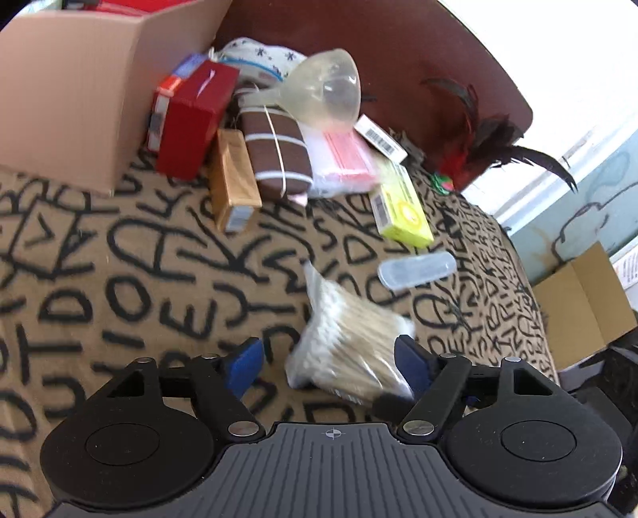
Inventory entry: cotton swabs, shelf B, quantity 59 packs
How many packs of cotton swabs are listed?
The entry lists 59 packs of cotton swabs.
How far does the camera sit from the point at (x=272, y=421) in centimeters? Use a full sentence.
The distance between the lens and the point at (x=272, y=421) is 14.9 centimetres.
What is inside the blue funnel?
The funnel is clear, not blue.
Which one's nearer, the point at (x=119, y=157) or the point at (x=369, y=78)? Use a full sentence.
From the camera's viewpoint, the closer of the point at (x=119, y=157) and the point at (x=369, y=78) is the point at (x=119, y=157).
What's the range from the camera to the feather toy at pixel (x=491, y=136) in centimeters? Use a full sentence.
The scene depth at the feather toy at pixel (x=491, y=136) is 37.3 centimetres.
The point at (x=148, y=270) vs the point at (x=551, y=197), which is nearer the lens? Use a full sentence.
Weighing the point at (x=148, y=270) against the point at (x=551, y=197) for camera distance, the nearer is the point at (x=148, y=270).
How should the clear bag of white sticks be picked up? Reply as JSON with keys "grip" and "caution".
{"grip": "pinch gently across the middle of the bag", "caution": "avoid squeezing hard, as the thin plastic may tear and the sticks may bend"}
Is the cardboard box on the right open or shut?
The cardboard box on the right is open.
